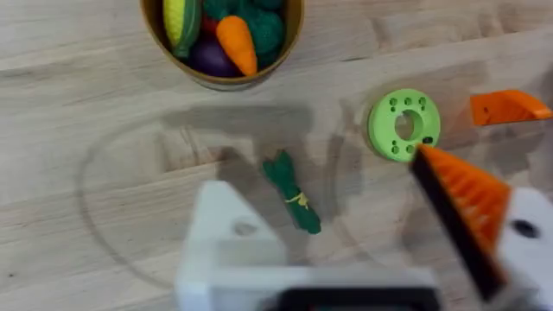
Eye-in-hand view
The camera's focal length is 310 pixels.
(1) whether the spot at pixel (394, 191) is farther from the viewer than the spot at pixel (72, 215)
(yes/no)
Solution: Yes
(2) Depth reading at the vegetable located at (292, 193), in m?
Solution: Around 0.377 m
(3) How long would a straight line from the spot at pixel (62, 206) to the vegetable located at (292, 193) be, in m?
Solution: Around 0.255 m
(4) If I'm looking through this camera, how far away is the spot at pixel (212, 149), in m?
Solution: Around 0.373 m
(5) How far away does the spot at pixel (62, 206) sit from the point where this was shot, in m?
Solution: Around 0.342 m
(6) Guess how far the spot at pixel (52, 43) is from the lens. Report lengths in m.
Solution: Around 0.356 m
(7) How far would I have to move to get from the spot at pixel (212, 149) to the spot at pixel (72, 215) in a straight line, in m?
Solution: Around 0.167 m
